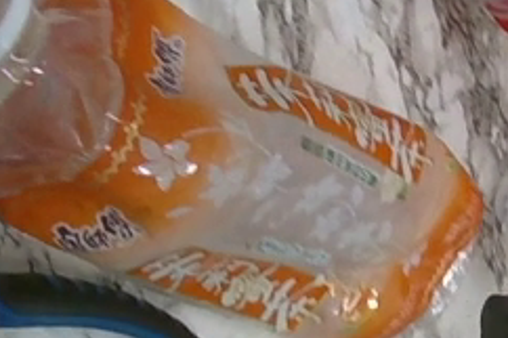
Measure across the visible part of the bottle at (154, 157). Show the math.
Actual size ≈ 6.8 cm
Edges: (101, 265), (215, 36)
Apparent size = sqrt((215 - 101)^2 + (265 - 36)^2) = 256 px
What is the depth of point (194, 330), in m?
0.273
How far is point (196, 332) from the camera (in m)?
0.274
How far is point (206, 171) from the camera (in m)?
0.186
